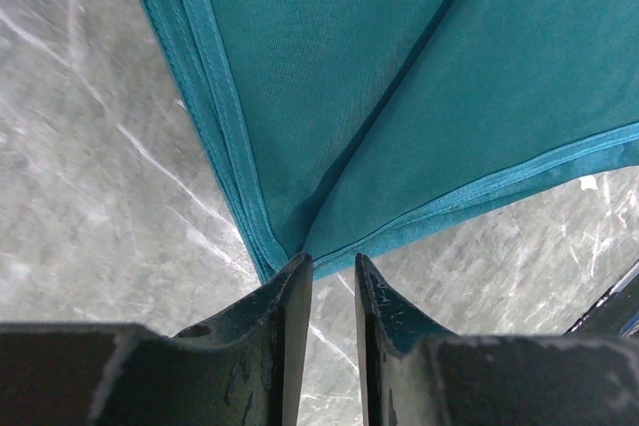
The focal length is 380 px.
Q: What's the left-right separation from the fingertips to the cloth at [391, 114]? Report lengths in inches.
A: 1.0 inches to the right, more or less.
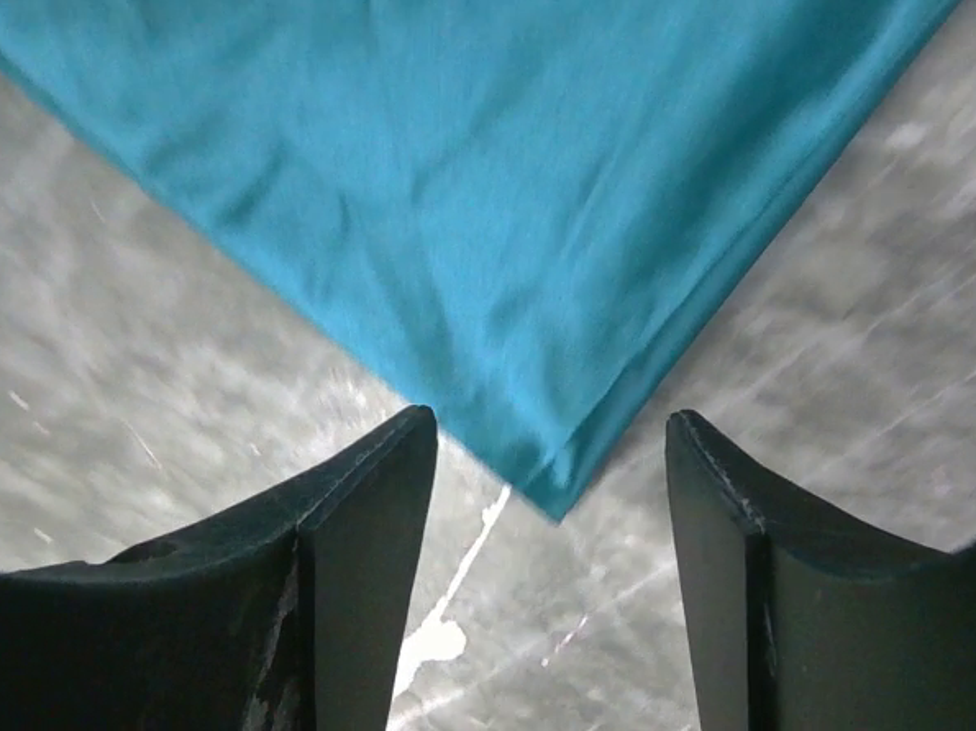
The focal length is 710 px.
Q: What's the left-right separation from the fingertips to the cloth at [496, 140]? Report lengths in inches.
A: 0.6 inches to the left, more or less.
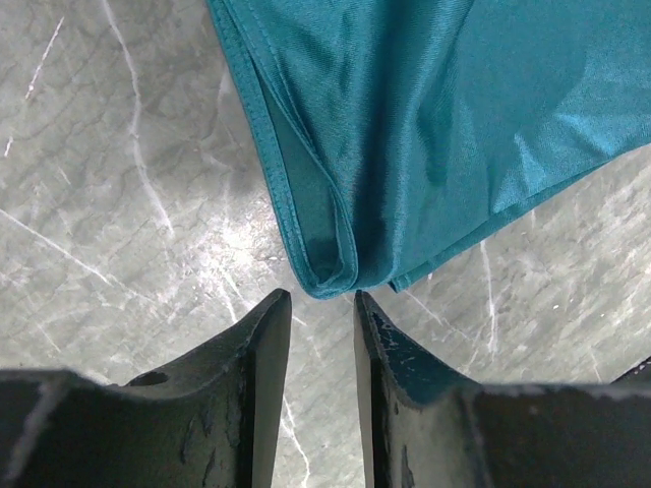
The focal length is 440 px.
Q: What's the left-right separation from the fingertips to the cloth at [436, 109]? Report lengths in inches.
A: 1.8 inches to the right, more or less.
